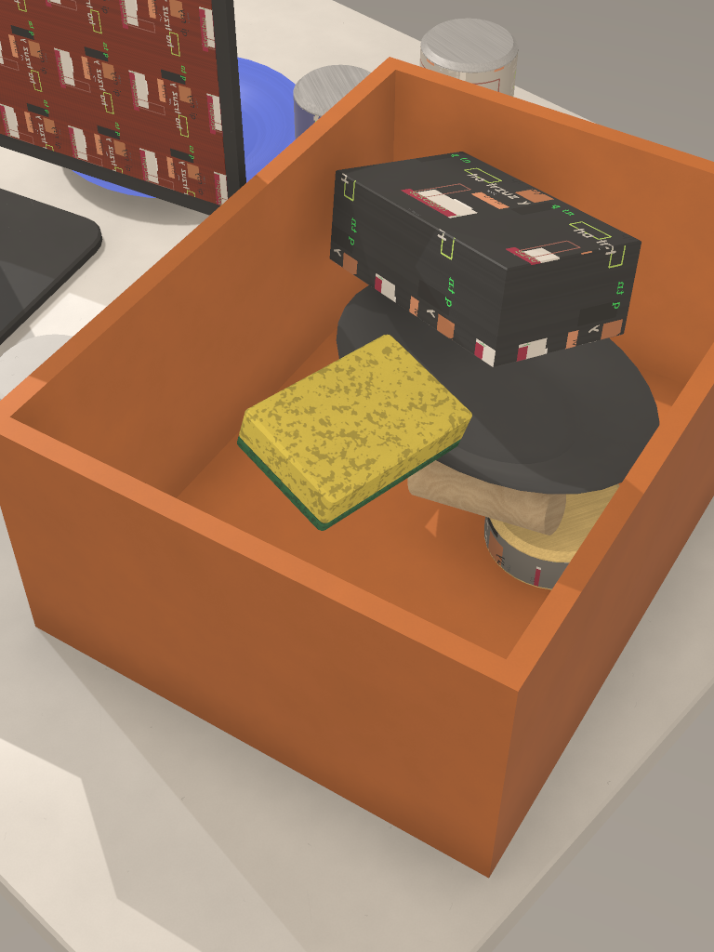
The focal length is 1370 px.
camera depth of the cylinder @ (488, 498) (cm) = 78.7
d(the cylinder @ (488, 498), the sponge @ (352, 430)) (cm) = 11.4
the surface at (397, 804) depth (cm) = 69.6
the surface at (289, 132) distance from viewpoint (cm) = 111.9
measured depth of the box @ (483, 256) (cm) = 75.2
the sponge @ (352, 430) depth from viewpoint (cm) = 71.2
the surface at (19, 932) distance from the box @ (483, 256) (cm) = 98.9
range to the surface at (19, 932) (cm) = 142.0
